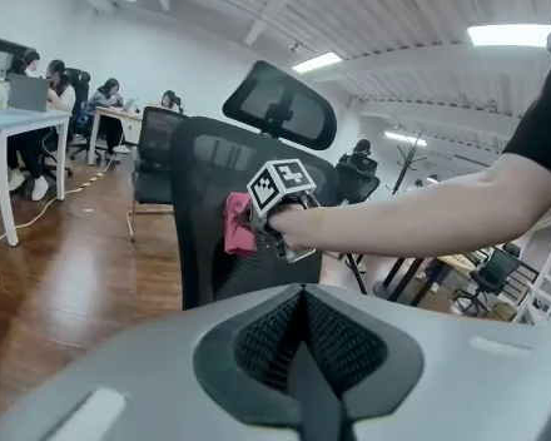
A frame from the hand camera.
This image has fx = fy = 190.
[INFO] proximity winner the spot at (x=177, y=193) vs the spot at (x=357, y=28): The spot at (x=177, y=193).
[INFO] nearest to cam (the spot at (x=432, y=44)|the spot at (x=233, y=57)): The spot at (x=432, y=44).
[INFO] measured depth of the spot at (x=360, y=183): 1.73 m.
